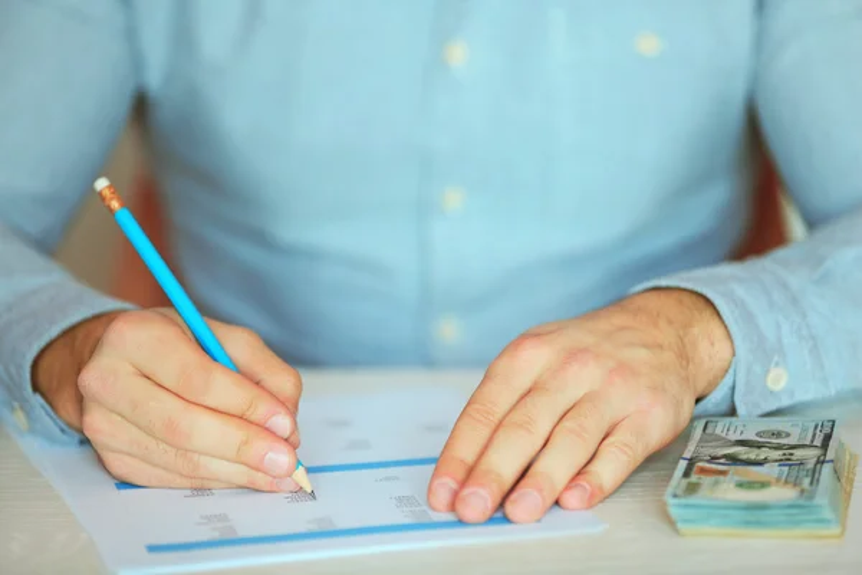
From one end to the other, the blue pencil is roughly 19 cm.
